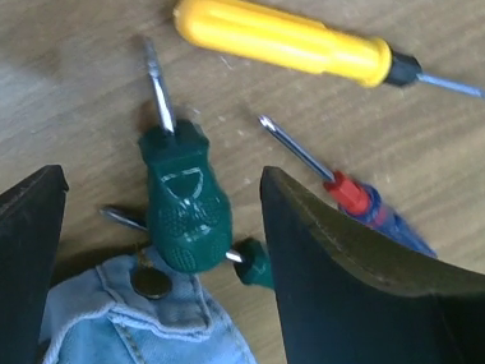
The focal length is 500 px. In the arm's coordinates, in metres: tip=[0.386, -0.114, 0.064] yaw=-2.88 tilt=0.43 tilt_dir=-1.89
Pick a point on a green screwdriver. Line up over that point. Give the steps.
Green screwdriver: pixel (185, 201)
Spot straight below the gripper: (135, 104)
Error right in the picture ≈ 0.013 m
Error up in the picture ≈ -0.028 m
Picture right, in the arm's axes = (cos(yaw), sin(yaw)) = (cos(-2.88), sin(-2.88)) = (-0.966, -0.259)
Picture up, in the arm's axes = (-sin(yaw), cos(yaw)) = (0.259, -0.966)
Move = error right × picture right + error up × picture up = 0.013 × (-0.966, -0.259) + (-0.028) × (0.259, -0.966) = (-0.020, 0.024) m
Goal = tip + move = (0.386, -0.114) + (-0.020, 0.024) = (0.366, -0.090) m
Distance to move = √((-0.020)² + 0.024²) = 0.031 m
Lined up before moving (within 0.02 m)? 0.031 ≥ 0.02, so no
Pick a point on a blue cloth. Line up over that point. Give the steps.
Blue cloth: pixel (142, 351)
Spot straight below the gripper: (135, 104)
Error right in the picture ≈ -0.009 m
Error up in the picture ≈ -0.080 m
Picture right, in the arm's axes = (cos(yaw), sin(yaw)) = (cos(-2.88), sin(-2.88)) = (-0.966, -0.259)
Picture up, in the arm's axes = (-sin(yaw), cos(yaw)) = (0.259, -0.966)
Move = error right × picture right + error up × picture up = -0.009 × (-0.966, -0.259) + (-0.080) × (0.259, -0.966) = (-0.012, 0.080) m
Goal = tip + move = (0.386, -0.114) + (-0.012, 0.080) = (0.374, -0.034) m
Distance to move = √((-0.012)² + 0.080²) = 0.081 m
Lined up before moving (within 0.02 m)? 0.081 ≥ 0.02, so no
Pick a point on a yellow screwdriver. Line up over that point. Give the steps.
Yellow screwdriver: pixel (287, 42)
Spot straight below the gripper: (135, 104)
Error right in the picture ≈ 0.051 m
Error up in the picture ≈ 0.027 m
Picture right, in the arm's axes = (cos(yaw), sin(yaw)) = (cos(-2.88), sin(-2.88)) = (-0.966, -0.259)
Picture up, in the arm's axes = (-sin(yaw), cos(yaw)) = (0.259, -0.966)
Move = error right × picture right + error up × picture up = 0.051 × (-0.966, -0.259) + 0.027 × (0.259, -0.966) = (-0.042, -0.039) m
Goal = tip + move = (0.386, -0.114) + (-0.042, -0.039) = (0.344, -0.153) m
Distance to move = √((-0.042)² + (-0.039)²) = 0.057 m
Lined up before moving (within 0.02 m)? 0.057 ≥ 0.02, so no
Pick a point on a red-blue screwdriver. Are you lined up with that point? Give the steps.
Red-blue screwdriver: pixel (366, 198)
Spot straight below the gripper: (135, 104)
Error right in the picture ≈ 0.102 m
Error up in the picture ≈ -0.057 m
Picture right, in the arm's axes = (cos(yaw), sin(yaw)) = (cos(-2.88), sin(-2.88)) = (-0.966, -0.259)
Picture up, in the arm's axes = (-sin(yaw), cos(yaw)) = (0.259, -0.966)
Move = error right × picture right + error up × picture up = 0.102 × (-0.966, -0.259) + (-0.057) × (0.259, -0.966) = (-0.113, 0.029) m
Goal = tip + move = (0.386, -0.114) + (-0.113, 0.029) = (0.273, -0.085) m
Distance to move = √((-0.113)² + 0.029²) = 0.117 m
Lined up (within 0.02 m)? 0.117 ≥ 0.02, so no
